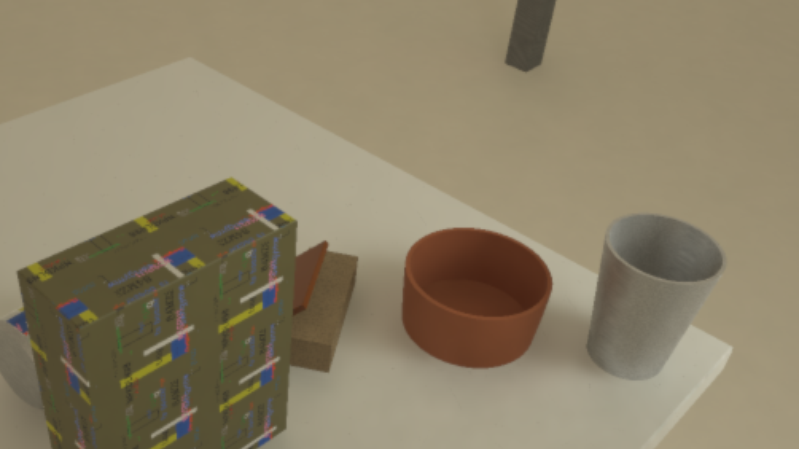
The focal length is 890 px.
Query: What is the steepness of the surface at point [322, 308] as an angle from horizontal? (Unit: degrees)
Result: 0°
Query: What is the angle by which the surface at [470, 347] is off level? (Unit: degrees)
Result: 85°
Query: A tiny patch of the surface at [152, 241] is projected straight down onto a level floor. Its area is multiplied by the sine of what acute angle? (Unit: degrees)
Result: 90°
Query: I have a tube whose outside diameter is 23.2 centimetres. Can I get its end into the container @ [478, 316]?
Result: No
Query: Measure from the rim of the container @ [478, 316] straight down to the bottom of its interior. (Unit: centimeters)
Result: 5.2 centimetres
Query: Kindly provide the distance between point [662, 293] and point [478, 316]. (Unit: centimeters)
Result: 13.4 centimetres
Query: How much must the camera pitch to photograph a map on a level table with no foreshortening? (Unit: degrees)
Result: 55°
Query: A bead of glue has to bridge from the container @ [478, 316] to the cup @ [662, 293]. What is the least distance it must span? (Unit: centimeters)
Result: 3.4 centimetres
